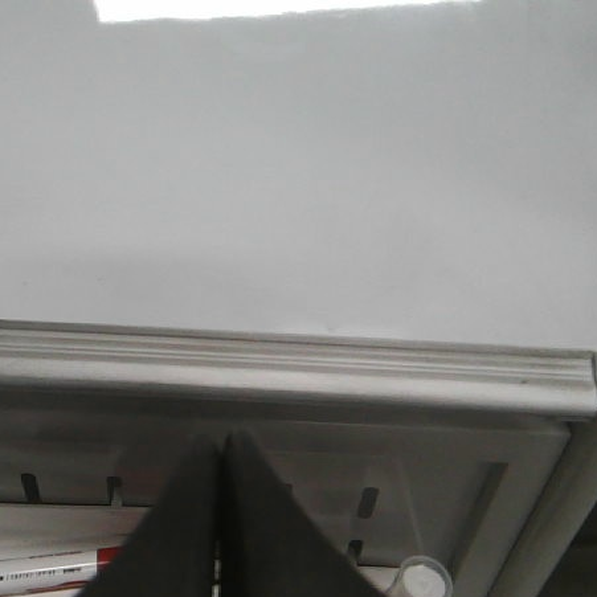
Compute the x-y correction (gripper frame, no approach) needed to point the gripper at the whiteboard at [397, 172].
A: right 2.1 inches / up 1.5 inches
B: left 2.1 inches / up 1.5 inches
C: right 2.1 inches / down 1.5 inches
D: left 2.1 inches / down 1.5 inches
A
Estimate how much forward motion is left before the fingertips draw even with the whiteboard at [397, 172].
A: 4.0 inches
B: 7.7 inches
A
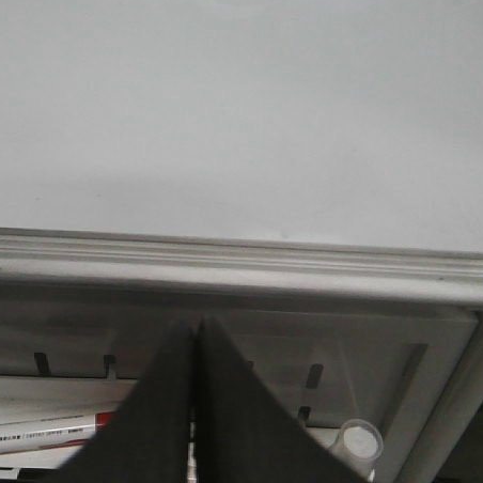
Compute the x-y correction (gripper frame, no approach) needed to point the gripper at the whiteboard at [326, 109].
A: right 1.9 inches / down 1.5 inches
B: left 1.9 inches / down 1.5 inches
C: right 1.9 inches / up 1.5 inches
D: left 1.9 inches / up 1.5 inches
C
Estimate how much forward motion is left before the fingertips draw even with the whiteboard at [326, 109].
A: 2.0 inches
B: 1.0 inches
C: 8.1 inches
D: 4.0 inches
D
